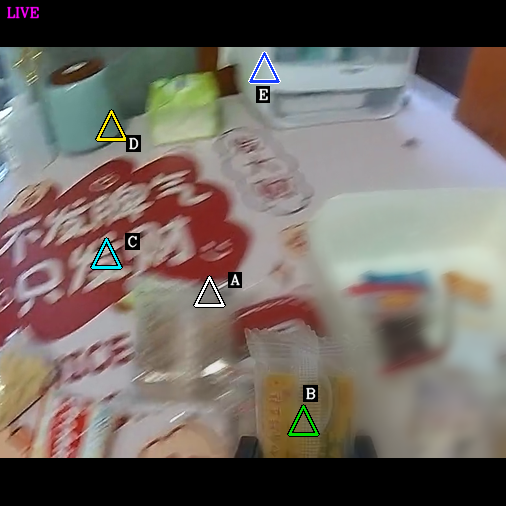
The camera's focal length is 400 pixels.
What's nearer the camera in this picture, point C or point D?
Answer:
point C
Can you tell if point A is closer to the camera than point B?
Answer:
Nope.
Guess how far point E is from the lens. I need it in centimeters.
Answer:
52.5
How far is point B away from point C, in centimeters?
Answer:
37.9
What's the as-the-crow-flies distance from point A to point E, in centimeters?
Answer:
35.9
